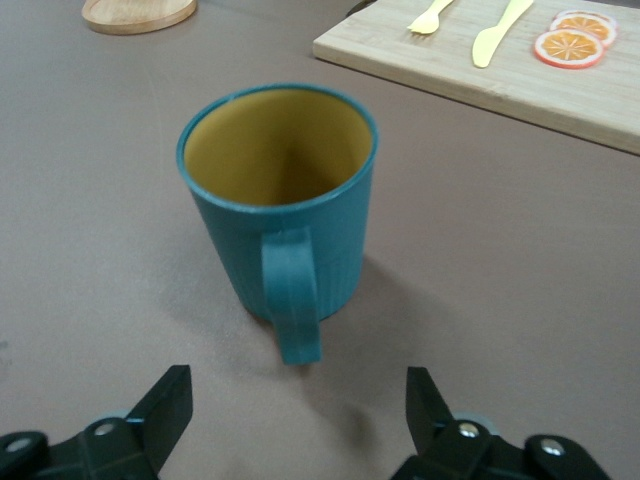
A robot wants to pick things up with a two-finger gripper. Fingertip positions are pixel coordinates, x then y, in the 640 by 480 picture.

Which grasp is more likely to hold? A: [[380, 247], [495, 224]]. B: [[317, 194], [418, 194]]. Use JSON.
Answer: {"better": "B", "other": "finger_hits_object"}

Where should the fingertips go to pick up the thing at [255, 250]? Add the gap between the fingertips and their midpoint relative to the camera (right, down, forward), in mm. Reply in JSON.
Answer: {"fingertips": [[195, 247], [392, 191]], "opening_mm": 90, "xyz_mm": [-10, -11, 169]}

